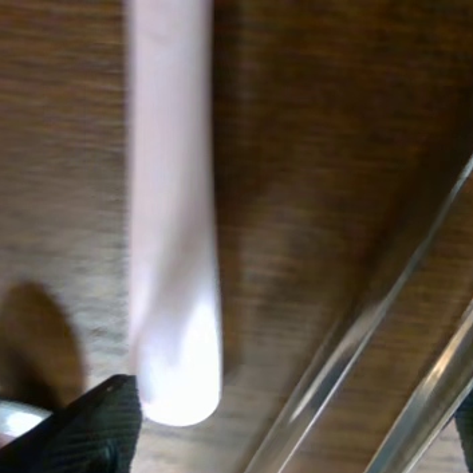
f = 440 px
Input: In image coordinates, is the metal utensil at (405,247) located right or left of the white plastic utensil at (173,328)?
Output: right
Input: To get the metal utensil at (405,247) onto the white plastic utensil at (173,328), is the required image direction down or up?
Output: down
